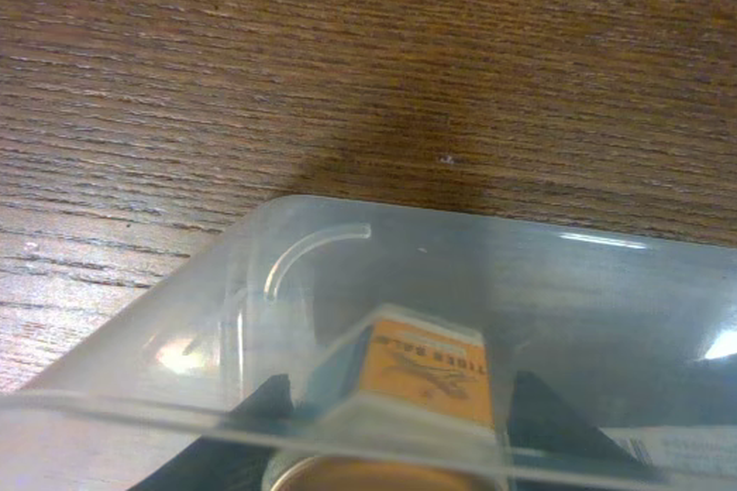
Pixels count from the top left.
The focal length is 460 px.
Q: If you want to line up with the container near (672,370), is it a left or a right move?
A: Right
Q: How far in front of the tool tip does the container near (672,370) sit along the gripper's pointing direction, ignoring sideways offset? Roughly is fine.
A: Approx. 13 mm
